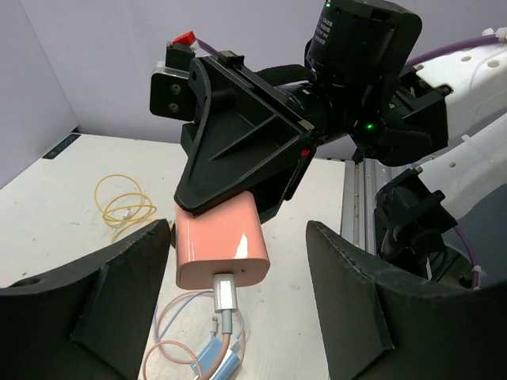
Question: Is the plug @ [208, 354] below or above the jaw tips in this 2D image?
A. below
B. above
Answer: A

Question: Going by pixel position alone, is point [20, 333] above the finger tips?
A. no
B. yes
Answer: A

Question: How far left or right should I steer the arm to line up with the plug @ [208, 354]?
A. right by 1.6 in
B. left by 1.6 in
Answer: B

